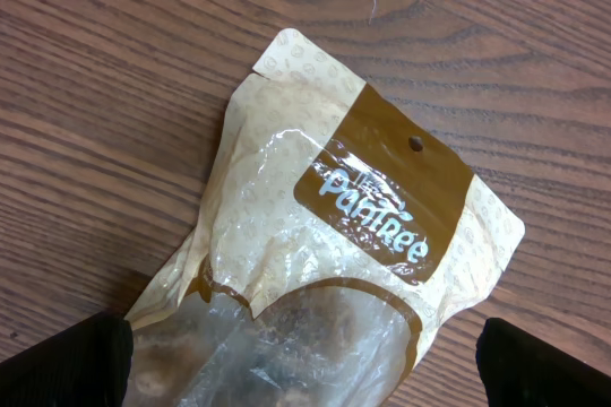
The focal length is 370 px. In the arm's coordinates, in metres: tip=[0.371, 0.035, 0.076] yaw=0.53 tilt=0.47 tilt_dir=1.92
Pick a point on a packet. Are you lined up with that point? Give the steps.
Packet: at (353, 239)
Going straight down, the gripper lands at: (286, 288)
Error right in the picture ≈ 0.027 m
Error up in the picture ≈ 0.020 m
Picture right, in the arm's axes = (cos(yaw), sin(yaw)) = (cos(0.53), sin(0.53)) = (0.863, 0.506)
Picture up, in the arm's axes = (-sin(yaw), cos(yaw)) = (-0.506, 0.863)
Move = error right × picture right + error up × picture up = 0.027 × (0.863, 0.506) + 0.020 × (-0.506, 0.863) = (0.013, 0.031) m
Goal = tip + move = (0.371, 0.035) + (0.013, 0.031) = (0.384, 0.066) m
Distance to move = √(0.013² + 0.031²) = 0.034 m
Lined up (within 0.02 m)? 0.034 ≥ 0.02, so no
